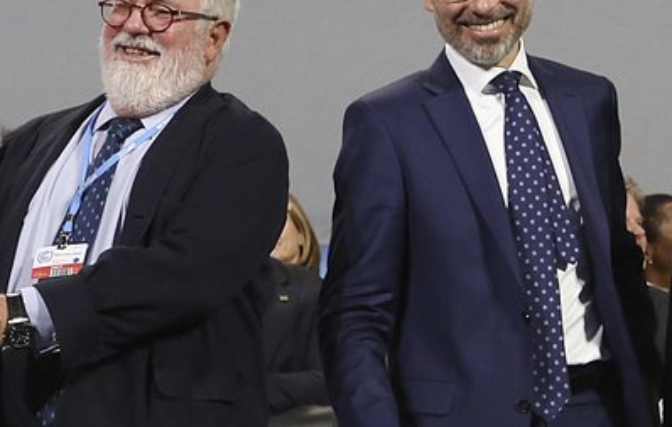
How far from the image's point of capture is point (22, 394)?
8.47ft

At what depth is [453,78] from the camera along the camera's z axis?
2788 mm

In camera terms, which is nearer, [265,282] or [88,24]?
[265,282]

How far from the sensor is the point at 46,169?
278 cm

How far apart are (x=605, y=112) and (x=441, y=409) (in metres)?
0.60

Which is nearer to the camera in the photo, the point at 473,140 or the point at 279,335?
the point at 473,140

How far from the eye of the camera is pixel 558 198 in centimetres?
269

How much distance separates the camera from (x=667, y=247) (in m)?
5.71

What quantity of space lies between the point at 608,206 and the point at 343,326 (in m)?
0.48

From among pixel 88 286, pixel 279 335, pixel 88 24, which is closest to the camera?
pixel 88 286

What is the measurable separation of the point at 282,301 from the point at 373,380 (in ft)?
6.25

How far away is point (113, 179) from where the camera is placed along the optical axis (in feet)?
8.82

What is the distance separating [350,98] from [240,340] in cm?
419

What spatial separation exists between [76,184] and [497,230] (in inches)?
27.3

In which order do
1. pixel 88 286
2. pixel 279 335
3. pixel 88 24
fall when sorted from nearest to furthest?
pixel 88 286 → pixel 279 335 → pixel 88 24

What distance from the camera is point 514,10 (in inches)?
109

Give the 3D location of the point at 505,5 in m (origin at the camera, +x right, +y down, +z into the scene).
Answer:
(0.28, -0.34, 2.75)

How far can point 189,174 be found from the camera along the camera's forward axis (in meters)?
2.65

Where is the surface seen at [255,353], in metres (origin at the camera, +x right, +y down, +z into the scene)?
(-0.13, 0.22, 2.65)

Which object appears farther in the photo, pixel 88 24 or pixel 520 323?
pixel 88 24

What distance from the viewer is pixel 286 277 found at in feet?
15.0

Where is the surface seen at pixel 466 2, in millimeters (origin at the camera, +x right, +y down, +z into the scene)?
(215, -348, 2752)

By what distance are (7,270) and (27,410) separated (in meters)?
0.25
